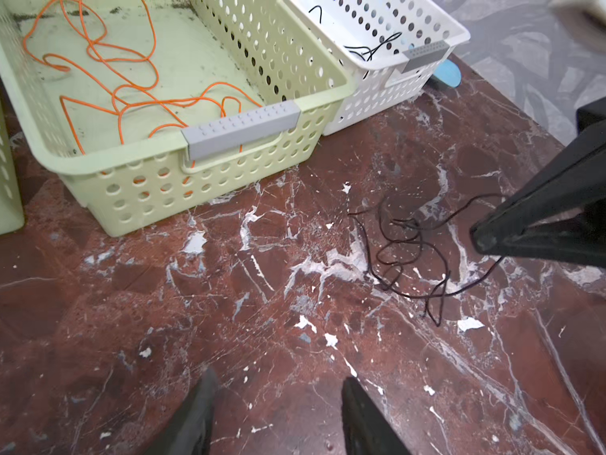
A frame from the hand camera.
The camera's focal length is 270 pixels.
Prompt: To reach the pale green perforated plastic basket near (242, 42), which vertical direction in the picture must the marble near (61, 329) travel?
Response: up

Prompt: Say left or right: where is the gripper relative to the marble near (61, 329) in the picture?
Response: right

Prompt: Reply with right or left: which side of the pale green perforated plastic basket near (242, 42) is the marble near (61, 329) on in the image?
Response: left

Prompt: Would getting the marble near (61, 329) to the pale green perforated plastic basket near (242, 42) involve moving it closer to the camera or farther from the camera?
Response: farther

